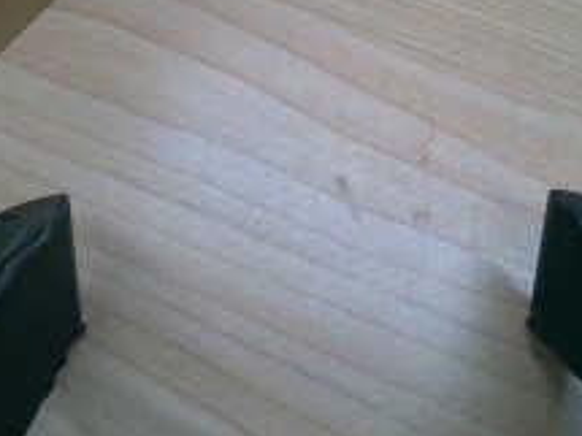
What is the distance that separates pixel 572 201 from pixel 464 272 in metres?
0.029

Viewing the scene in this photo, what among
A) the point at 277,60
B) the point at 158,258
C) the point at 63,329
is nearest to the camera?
the point at 63,329

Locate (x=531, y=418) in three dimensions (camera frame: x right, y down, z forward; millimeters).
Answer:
(38, 32, 97)

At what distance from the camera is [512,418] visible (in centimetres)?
9.7

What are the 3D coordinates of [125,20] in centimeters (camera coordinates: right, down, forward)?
(-3.8, -4.5, 13.0)

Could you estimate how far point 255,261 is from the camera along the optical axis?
0.349 ft

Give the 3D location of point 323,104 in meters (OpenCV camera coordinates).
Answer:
(0.007, -0.024, 0.122)

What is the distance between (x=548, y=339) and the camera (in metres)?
0.100

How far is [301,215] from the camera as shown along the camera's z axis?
0.363ft

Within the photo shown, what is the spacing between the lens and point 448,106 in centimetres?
12.3

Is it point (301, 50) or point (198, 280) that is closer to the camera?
point (198, 280)

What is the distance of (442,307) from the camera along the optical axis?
10.4 cm

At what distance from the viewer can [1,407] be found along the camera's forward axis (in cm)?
6.4

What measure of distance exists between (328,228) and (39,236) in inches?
2.11

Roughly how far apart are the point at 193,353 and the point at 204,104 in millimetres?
51

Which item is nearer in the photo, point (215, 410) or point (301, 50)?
point (215, 410)

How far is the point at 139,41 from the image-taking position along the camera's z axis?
0.417 feet

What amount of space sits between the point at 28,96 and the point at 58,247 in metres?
0.056

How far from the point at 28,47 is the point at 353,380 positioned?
98 millimetres

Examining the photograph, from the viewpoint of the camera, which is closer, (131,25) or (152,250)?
(152,250)

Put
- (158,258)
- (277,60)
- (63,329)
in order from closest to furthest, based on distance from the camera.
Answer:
(63,329)
(158,258)
(277,60)

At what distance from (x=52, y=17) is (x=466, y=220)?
0.100 metres

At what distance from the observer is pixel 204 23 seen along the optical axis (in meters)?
0.130
